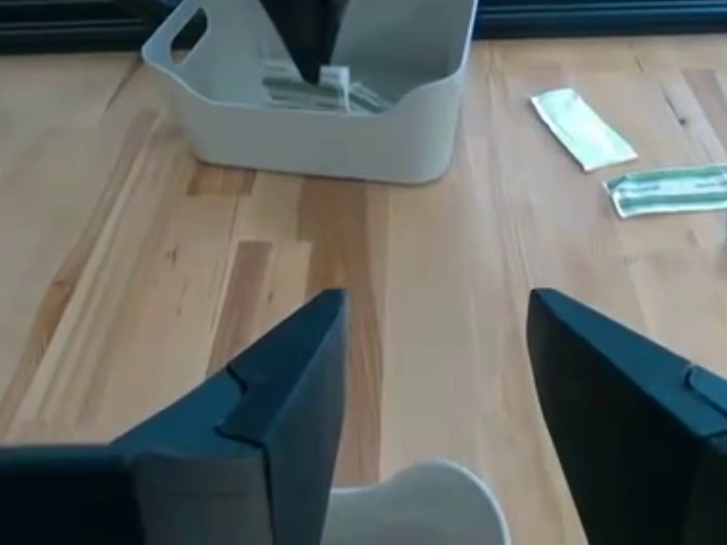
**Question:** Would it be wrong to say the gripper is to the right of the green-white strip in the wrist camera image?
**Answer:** Yes.

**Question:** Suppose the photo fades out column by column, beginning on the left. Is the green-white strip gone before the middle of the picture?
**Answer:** No.

